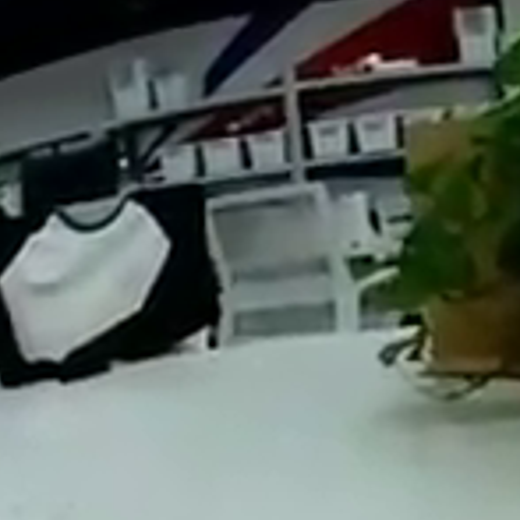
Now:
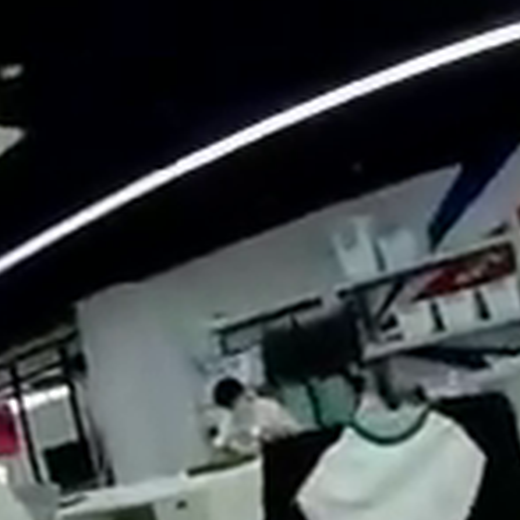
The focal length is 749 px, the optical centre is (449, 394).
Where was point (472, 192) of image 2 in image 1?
[254, 45]
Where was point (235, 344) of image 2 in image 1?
[1, 177]
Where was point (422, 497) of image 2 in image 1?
[108, 279]
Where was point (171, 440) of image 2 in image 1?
out of view
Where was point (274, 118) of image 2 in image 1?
out of view
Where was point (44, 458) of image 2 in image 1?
out of view
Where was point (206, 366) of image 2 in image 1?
out of view
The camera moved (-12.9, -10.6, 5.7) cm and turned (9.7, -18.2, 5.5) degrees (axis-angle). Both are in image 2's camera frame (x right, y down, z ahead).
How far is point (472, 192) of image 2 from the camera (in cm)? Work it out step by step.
Match in image 1: (254, 45)
Lens distortion: too large to triangulate
Depth ≈ 539.4 cm
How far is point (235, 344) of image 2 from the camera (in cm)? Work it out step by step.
Match in image 1: (1, 177)
Lens distortion: too large to triangulate
Depth ≈ 581.3 cm
